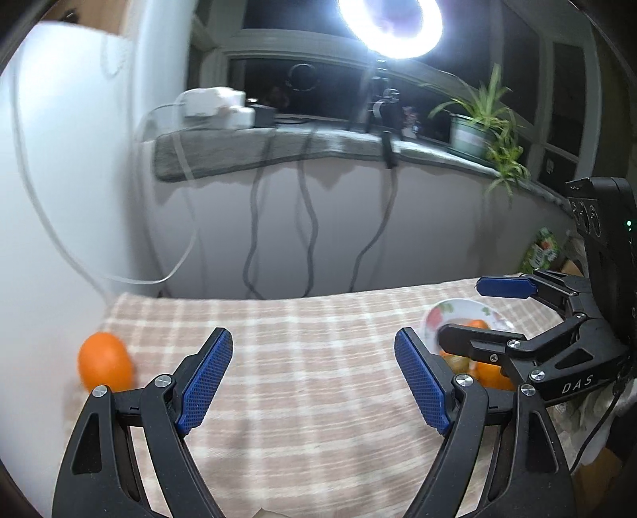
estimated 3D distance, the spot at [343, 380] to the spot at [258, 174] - 343 millimeters.
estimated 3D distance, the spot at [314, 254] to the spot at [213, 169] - 267 millimeters.
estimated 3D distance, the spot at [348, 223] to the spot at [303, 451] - 411 millimeters.
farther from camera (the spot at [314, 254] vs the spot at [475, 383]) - The spot at [314, 254].
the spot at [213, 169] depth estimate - 365 millimeters.
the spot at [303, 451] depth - 166 millimeters.
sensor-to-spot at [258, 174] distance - 395 millimeters.
